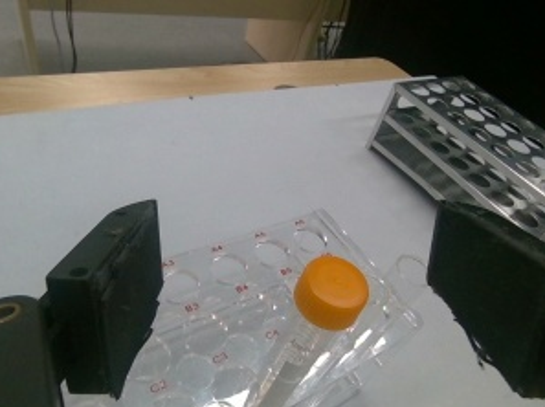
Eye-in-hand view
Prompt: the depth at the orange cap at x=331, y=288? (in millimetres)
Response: 117 millimetres

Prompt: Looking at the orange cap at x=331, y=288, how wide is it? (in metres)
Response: 0.019 metres

